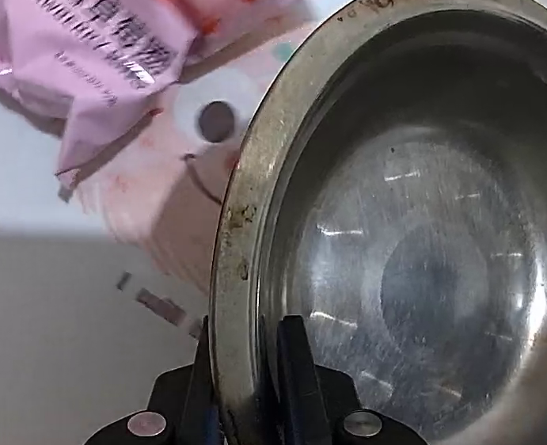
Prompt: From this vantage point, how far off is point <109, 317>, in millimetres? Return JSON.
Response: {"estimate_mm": 193}

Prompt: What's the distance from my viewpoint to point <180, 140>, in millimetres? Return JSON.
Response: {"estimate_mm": 215}

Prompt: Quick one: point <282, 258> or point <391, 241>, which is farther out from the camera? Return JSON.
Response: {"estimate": "point <391, 241>"}

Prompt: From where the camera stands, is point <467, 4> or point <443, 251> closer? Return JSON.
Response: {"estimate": "point <467, 4>"}

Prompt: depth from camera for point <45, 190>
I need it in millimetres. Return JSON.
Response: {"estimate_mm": 192}

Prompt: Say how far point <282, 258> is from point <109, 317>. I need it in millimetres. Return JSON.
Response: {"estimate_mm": 94}

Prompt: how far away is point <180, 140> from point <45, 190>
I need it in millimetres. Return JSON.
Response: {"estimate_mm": 65}

